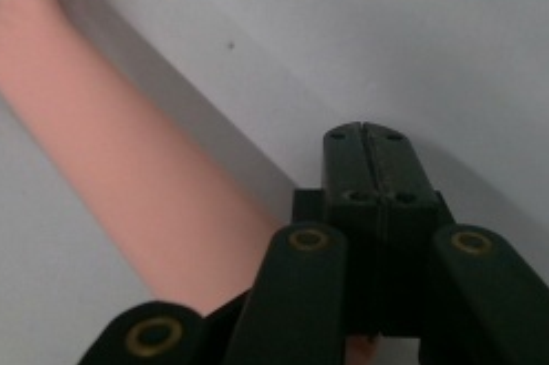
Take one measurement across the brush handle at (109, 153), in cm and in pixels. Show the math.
True size ~ 2.4 cm
Opposite edges: (74, 186), (158, 109)
Size in pixels = sqrt((158 - 74)**2 + (186 - 109)**2) = 114 px
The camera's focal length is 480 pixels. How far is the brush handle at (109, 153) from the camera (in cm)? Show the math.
Depth = focal length * true size / size in pixels = 480 * 2.4 / 114 = 10.1 cm
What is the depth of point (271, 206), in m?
0.11
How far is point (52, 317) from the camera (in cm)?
11.0
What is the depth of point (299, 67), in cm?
11.6
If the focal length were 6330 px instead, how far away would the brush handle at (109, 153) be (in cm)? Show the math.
Depth = focal length * true size / size in pixels = 6330 * 2.4 / 114 = 133.3 cm
